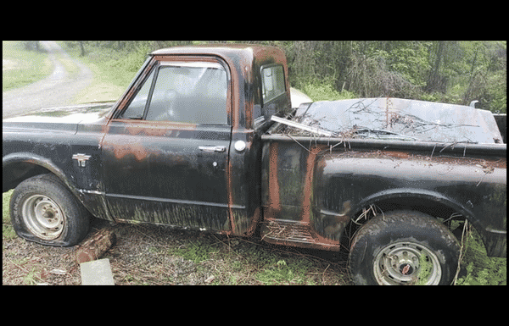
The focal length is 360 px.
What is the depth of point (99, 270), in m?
3.293
